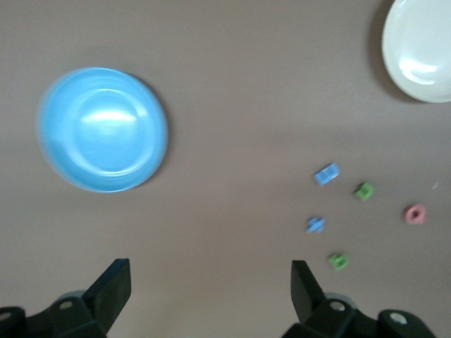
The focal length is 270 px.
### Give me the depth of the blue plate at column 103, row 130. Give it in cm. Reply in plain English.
It's about 45.3 cm away.

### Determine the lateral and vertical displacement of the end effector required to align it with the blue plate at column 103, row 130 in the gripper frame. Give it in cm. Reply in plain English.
Move the gripper 19.8 cm left and 10.5 cm up.

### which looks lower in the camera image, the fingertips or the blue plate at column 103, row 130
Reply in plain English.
In the camera image, the fingertips appear lower than the blue plate at column 103, row 130.

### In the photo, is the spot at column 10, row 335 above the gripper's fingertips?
No.

